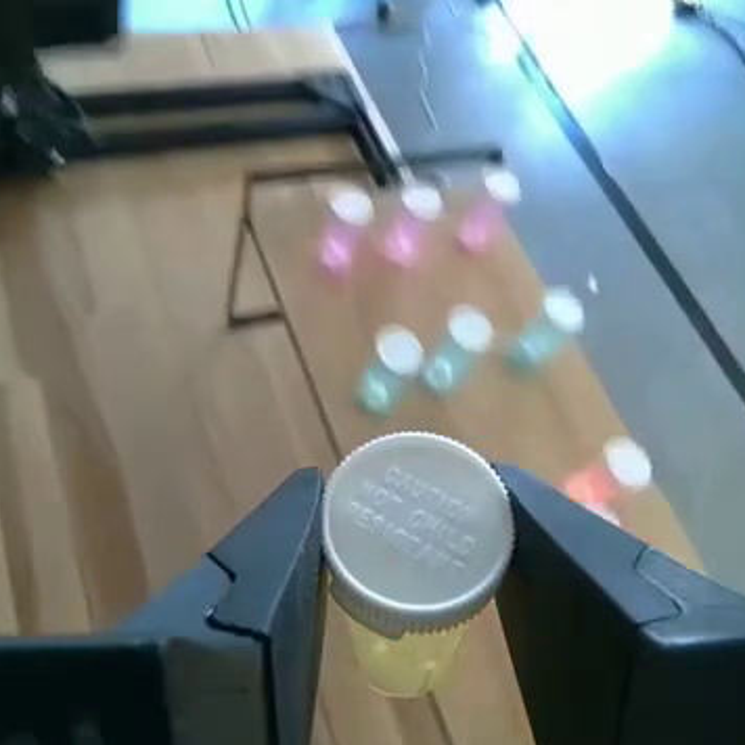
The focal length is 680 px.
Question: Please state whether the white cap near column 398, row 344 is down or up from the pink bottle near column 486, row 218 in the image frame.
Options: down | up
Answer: down

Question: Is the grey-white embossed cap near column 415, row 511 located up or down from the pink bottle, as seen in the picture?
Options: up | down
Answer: down

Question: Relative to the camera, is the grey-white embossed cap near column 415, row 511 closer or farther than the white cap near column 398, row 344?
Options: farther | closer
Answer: closer

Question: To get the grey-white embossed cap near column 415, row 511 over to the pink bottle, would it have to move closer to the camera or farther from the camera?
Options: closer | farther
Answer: farther

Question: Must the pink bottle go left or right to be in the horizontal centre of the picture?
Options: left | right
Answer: left

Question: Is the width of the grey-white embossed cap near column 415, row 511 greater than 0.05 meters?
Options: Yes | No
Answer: No

